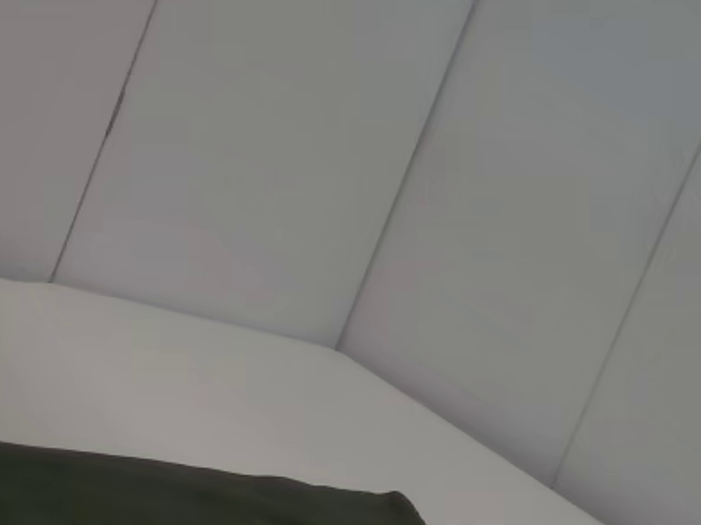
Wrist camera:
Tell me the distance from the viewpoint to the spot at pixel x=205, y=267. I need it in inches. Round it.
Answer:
approx. 47 inches
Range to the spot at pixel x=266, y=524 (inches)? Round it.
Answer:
approx. 26 inches
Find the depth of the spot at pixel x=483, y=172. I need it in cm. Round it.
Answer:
approx. 125 centimetres
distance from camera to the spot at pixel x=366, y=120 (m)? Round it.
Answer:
approx. 1.26 metres
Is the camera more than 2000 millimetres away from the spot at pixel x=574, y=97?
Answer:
no
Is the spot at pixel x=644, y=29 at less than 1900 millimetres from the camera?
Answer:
yes
